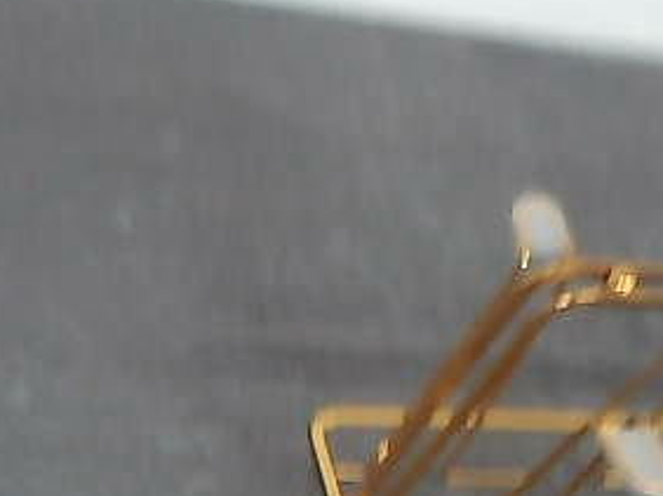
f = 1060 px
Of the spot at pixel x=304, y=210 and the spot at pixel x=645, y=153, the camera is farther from the spot at pixel x=645, y=153.
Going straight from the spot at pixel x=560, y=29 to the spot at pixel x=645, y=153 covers 12 centimetres.
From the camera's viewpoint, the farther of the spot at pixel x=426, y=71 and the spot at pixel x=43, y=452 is the spot at pixel x=426, y=71.
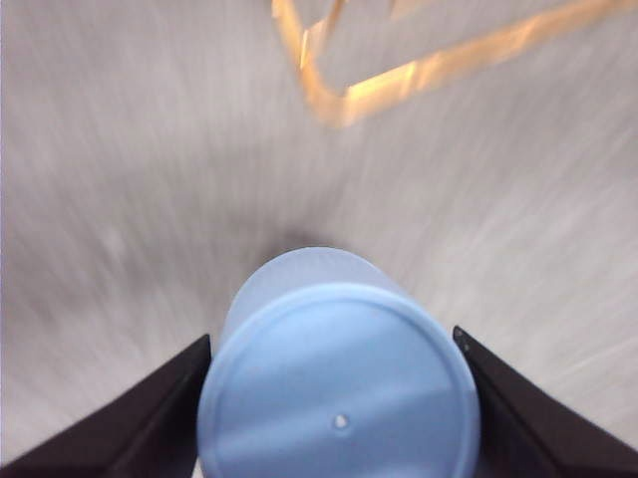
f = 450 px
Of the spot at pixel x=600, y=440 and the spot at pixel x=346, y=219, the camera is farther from the spot at pixel x=346, y=219.
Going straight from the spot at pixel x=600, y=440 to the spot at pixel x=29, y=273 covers 23 centimetres.
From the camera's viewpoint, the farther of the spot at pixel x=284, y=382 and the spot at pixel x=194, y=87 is the spot at pixel x=194, y=87.
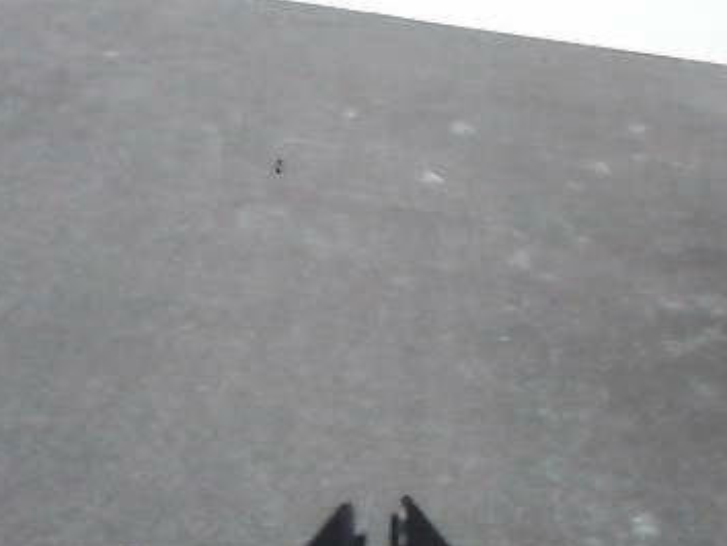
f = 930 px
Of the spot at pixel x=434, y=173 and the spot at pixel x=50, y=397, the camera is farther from the spot at pixel x=434, y=173.
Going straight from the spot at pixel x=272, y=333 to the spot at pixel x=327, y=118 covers 21 centimetres.
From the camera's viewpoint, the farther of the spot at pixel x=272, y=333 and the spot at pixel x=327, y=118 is the spot at pixel x=327, y=118.
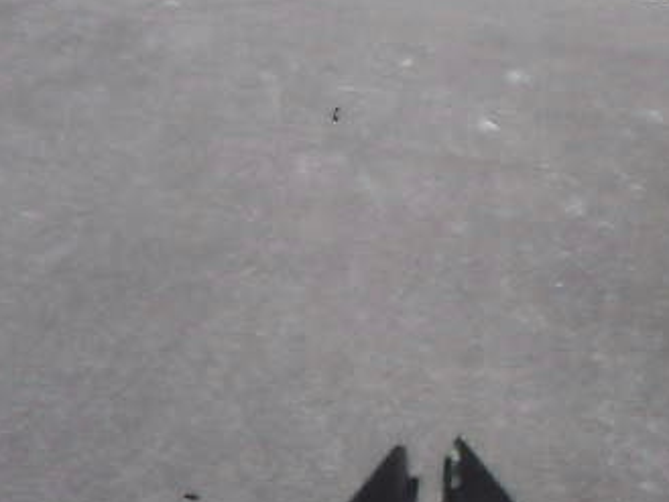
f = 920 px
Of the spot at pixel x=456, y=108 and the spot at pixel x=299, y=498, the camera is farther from the spot at pixel x=456, y=108.
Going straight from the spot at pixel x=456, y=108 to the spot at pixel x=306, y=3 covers 16 centimetres.
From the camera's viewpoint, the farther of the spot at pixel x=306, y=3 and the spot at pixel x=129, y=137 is the spot at pixel x=306, y=3.
